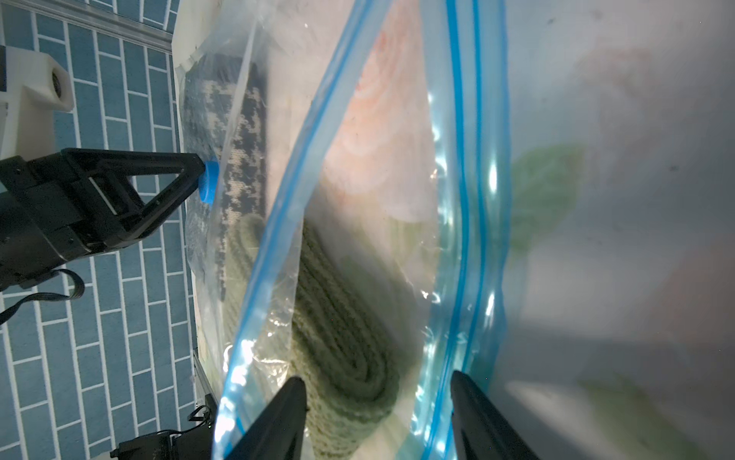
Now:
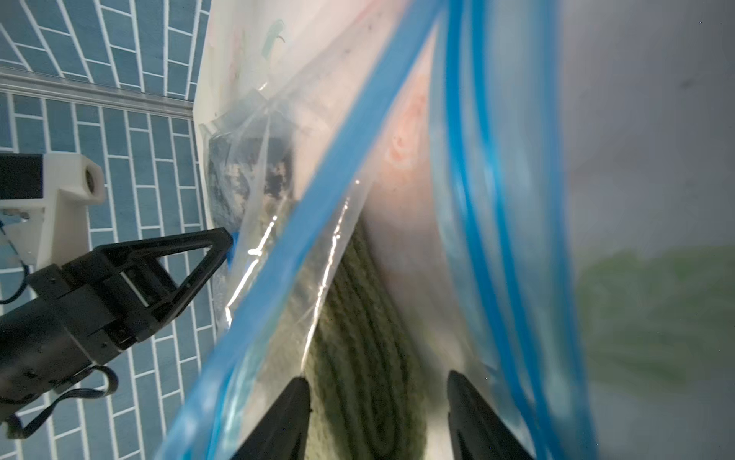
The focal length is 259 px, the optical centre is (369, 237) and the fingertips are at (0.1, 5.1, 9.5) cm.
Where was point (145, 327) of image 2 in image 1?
[113, 234]
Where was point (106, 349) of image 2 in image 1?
[73, 246]
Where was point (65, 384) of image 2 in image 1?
[30, 281]
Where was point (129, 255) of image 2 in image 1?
[98, 163]
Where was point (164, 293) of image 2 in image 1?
[133, 206]
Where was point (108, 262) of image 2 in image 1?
[76, 165]
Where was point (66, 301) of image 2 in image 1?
[31, 193]
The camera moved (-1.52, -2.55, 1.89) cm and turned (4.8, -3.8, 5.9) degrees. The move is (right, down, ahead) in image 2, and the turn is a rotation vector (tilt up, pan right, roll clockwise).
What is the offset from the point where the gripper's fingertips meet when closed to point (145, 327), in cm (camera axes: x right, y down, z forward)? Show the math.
In image 1: (113, 234)
Lens distortion: small, but non-square pixels can throw off triangulation
Depth by eye ≈ 17.8 cm
Right of the camera ≈ -15.5 cm
Down from the camera ≈ 5.8 cm
From the fingertips = (right, down, depth) − fingertips = (-15.5, 5.8, 17.8) − (0.1, 5.1, 9.5) = (-15.6, 0.7, 8.3) cm
If I closed now, would that point be between the fingertips? no
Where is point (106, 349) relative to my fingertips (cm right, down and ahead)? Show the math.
In image 1: (73, 246)
Lens distortion: small, but non-square pixels can throw off triangulation
Depth by eye ≈ 16.5 cm
Right of the camera ≈ -16.9 cm
Down from the camera ≈ 6.7 cm
From the fingertips = (right, down, depth) − fingertips = (-16.9, 6.7, 16.5) − (0.1, 5.1, 9.5) = (-17.0, 1.6, 7.0) cm
If I closed now, would that point be between the fingertips? no
